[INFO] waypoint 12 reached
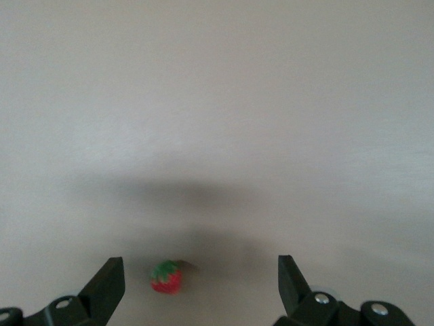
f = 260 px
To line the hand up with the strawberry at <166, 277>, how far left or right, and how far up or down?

The move is 0.039 meters to the left and 0.060 meters down.

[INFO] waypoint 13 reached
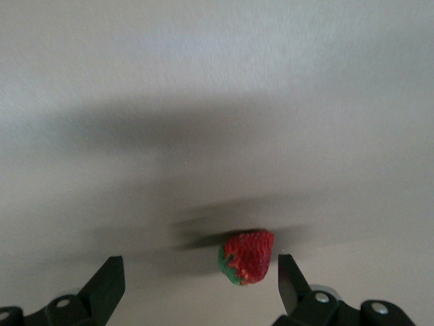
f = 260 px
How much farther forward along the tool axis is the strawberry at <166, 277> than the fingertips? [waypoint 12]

About 0.084 meters, forward only.

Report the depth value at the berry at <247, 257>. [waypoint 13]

It's roughly 0.156 meters from the lens.

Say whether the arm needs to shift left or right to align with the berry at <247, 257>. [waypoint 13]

Hmm, right.

